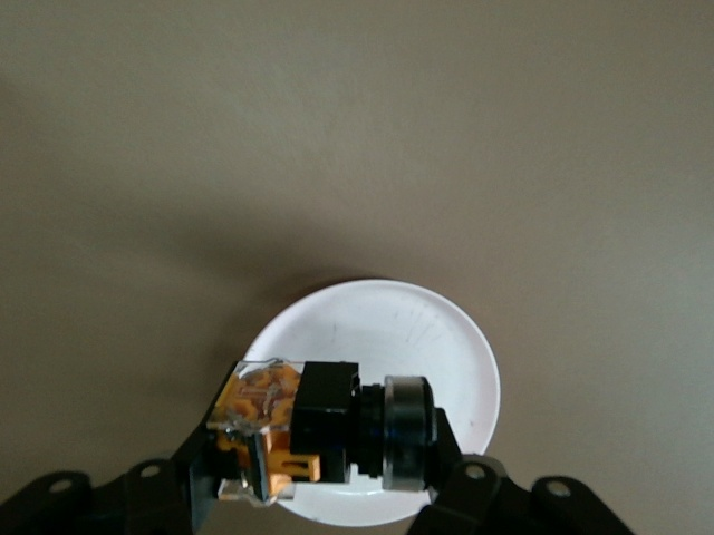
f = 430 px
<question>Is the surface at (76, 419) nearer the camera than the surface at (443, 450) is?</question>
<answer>No</answer>
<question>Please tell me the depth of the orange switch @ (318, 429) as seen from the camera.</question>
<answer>124 millimeters</answer>
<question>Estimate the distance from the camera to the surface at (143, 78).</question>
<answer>252 millimeters</answer>
